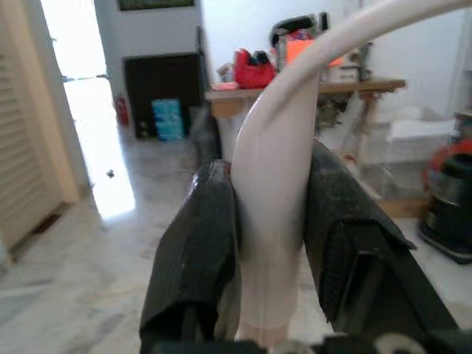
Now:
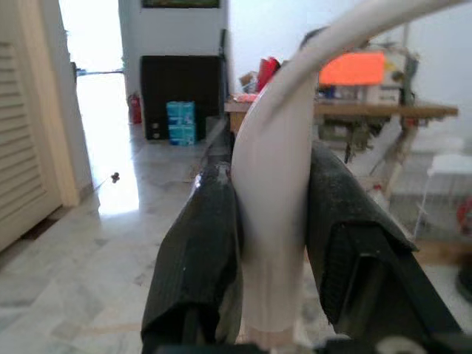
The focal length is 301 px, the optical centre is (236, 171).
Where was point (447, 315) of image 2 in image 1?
on the gripper
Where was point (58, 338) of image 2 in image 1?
[80, 303]
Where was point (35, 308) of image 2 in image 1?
[56, 284]
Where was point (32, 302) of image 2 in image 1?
[52, 280]
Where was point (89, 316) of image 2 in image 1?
[104, 286]
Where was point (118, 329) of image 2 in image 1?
[130, 292]
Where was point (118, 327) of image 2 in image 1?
[130, 291]
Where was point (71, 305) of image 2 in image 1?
[87, 279]
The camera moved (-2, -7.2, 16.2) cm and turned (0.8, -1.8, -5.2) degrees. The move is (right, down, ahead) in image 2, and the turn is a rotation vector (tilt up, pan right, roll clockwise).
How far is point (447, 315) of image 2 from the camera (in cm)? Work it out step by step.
Match in image 1: it moves with the camera, so can't triangulate
Depth ~ 8.6 cm
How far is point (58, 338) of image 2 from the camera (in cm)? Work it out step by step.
Match in image 1: (80, 303)
Lens distortion: small
With the camera's turn undone = (80, 303) rotated by (-0.8, 1.8, 5.2) degrees = (80, 292)
Shift in y = 292 - 338 = -46 px
Pixels from centre = 292 - 171 = 121 px
Depth = (focal length * move down - pixels from centre * move ahead) / shift = (301 * (-7.2) - 121 * 16.2) / (-46) = (-2167.2 - 1960.2) / (-46) = -4127.4 / (-46) = 89.7 cm
